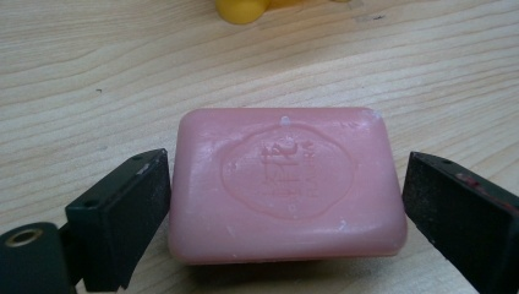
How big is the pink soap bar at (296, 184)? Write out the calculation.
Actual size ≈ 6.8 cm
Endpoints: (172, 186), (397, 184)
Size in pixels = √((397 − 172)² + (186 − 184)²) = 225 px
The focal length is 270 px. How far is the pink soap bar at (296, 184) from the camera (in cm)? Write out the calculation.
Distance from the camera = focal length × actual size / size in pixels = 270 × 6.8 / 225 = 8.2 cm
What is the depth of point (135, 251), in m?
0.069
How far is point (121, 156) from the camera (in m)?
0.116
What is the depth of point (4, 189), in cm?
10.9
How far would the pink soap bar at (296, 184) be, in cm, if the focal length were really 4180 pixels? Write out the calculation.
Distance from the camera = focal length × actual size / size in pixels = 4180 × 6.8 / 225 = 126.3 cm
